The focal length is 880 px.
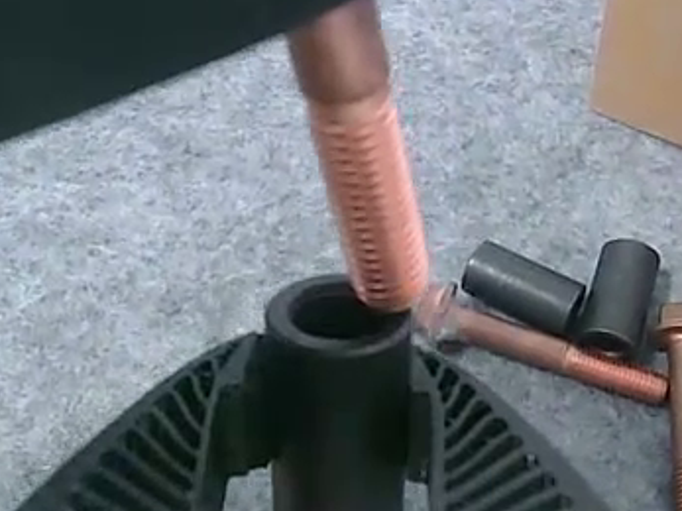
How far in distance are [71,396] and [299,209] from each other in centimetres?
9.4

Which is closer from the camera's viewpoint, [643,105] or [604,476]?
[604,476]

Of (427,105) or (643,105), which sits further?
(427,105)

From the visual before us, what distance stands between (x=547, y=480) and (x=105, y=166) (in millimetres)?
253

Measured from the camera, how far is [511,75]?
329 millimetres

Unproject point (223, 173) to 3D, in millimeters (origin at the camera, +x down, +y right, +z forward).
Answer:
(-29, -42, 316)

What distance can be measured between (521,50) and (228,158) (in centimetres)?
11.9

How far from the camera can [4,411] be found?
0.893 ft

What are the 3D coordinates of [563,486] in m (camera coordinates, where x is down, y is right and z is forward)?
(0.025, 0.025, 0.098)

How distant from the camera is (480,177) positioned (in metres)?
0.304

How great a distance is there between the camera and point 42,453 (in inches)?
10.40

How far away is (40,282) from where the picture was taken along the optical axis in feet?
0.974

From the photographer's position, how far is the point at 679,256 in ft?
0.917

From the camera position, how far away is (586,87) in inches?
12.69

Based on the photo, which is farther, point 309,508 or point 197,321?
point 197,321

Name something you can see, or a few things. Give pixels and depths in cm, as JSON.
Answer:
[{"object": "black sleeve", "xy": [333, 417], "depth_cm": 11.7}]

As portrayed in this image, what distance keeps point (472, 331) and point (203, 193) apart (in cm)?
11.0

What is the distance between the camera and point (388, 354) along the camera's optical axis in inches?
4.50
